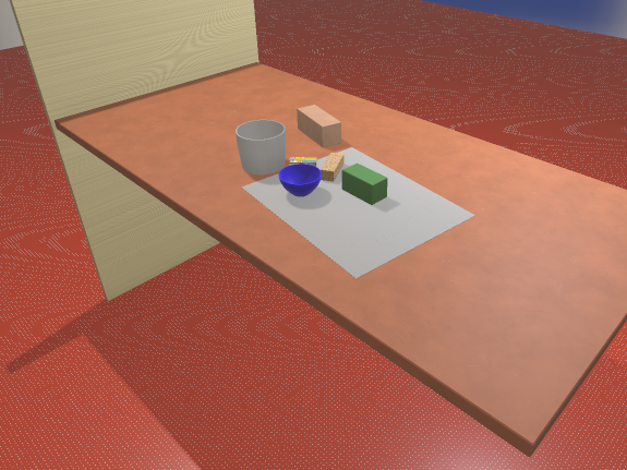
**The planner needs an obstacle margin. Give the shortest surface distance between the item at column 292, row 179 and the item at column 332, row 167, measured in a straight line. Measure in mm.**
25

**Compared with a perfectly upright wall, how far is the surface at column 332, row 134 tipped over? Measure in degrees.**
0

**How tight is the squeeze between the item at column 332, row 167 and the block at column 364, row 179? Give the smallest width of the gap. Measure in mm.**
38

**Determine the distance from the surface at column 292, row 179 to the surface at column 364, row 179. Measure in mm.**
176

